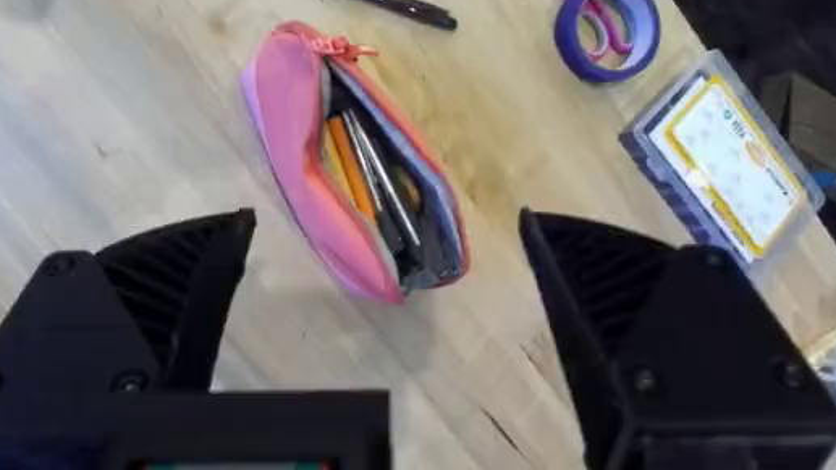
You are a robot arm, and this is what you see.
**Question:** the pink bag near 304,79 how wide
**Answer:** I'd estimate 11.0 cm.

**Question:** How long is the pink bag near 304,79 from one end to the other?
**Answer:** Roughly 22.2 cm.

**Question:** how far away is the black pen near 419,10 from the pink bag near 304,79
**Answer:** 16.1 cm or so.

